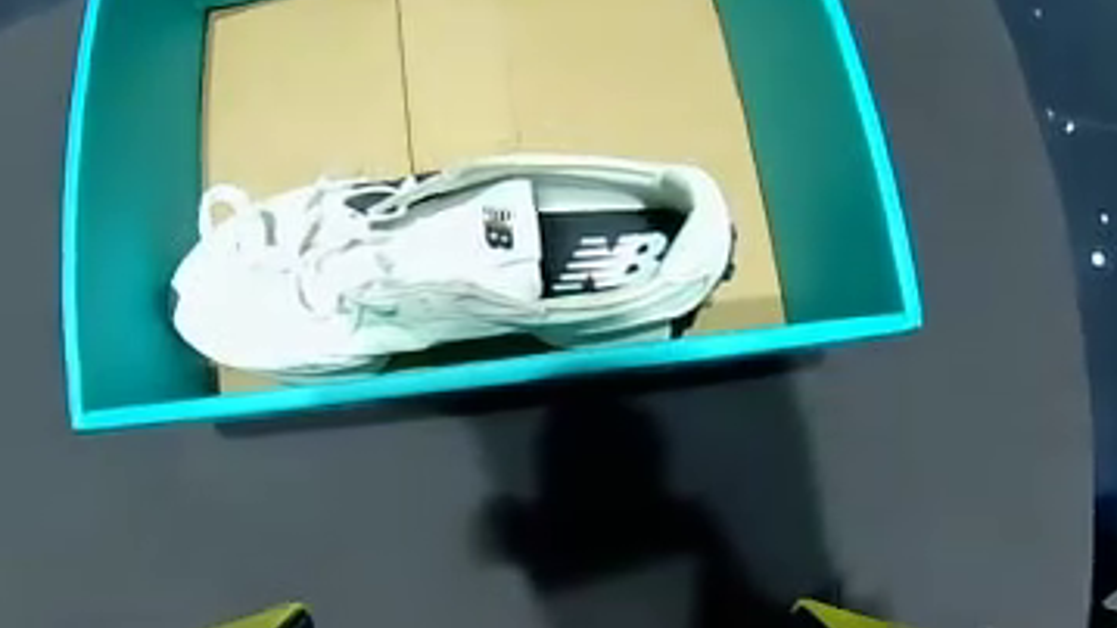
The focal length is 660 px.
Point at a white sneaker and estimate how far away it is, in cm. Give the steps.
Pixel: (449, 259)
Endpoints: (443, 172), (462, 345)
Size in pixels = √((462 − 443)² + (345 − 172)²) = 174 px
True size ≈ 7.8 cm
Distance from the camera = focal length × true size ÷ size in pixels = 660 × 7.8 ÷ 174 = 29.6 cm
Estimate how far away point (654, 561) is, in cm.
37.9
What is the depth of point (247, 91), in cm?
37.4
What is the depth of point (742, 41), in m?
0.36
